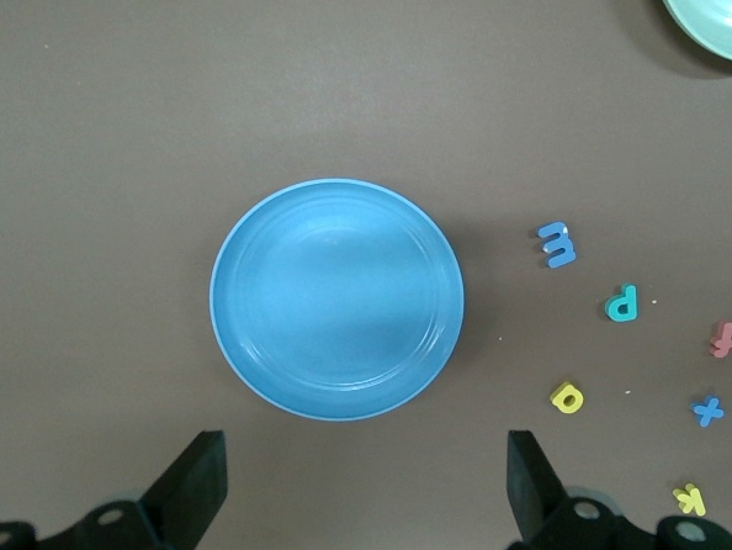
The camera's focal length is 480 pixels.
**Question:** To center the gripper on the pale green plate near (727, 3), go left or right? Format: JSON
**Answer:** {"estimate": "right"}

**Question:** Teleop check — nudging the hand 160 millimetres forward, would it still be short of the pale green plate near (727, 3)? Format: JSON
**Answer:** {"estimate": true}

**Question:** How should the TCP move vertically in its camera image, up or down, to point straight at the pale green plate near (727, 3)? Format: JSON
**Answer:** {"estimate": "up"}

